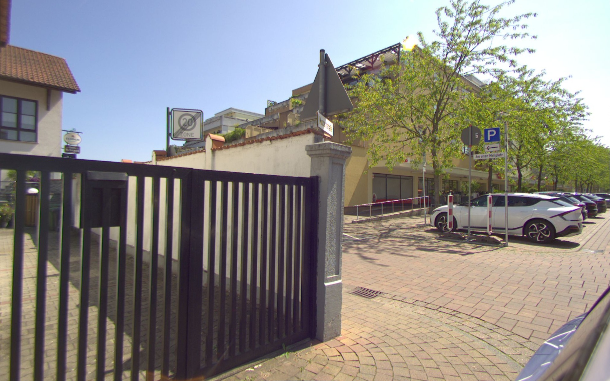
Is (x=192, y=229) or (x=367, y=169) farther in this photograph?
(x=367, y=169)

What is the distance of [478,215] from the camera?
36.8 ft

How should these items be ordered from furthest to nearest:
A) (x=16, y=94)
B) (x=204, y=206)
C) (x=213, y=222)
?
(x=16, y=94), (x=213, y=222), (x=204, y=206)

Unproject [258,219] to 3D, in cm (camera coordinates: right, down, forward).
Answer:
(-54, 41, 406)

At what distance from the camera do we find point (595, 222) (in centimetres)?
1653

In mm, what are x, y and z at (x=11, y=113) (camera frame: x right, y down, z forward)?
(-14912, -3619, 16259)

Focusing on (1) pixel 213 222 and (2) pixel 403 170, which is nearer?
(1) pixel 213 222

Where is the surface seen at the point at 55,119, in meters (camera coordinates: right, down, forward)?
(-13.52, -3.58, 17.37)

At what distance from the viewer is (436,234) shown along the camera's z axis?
1106 cm

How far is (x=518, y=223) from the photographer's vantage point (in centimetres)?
1033

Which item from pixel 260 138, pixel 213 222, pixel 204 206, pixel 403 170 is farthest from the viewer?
pixel 403 170

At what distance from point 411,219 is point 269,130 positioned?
11.7 m

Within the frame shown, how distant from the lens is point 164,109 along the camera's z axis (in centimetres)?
662

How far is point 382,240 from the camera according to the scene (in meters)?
9.79

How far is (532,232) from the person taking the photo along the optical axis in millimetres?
9994

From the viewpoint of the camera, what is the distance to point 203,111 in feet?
22.7

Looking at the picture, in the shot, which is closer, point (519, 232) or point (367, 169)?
point (519, 232)

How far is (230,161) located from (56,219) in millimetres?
2940

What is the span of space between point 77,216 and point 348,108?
264 cm

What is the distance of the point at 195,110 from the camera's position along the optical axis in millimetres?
6898

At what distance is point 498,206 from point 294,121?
46.3 feet

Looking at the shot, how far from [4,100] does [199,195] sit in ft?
67.7

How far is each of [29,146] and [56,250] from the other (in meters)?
11.5
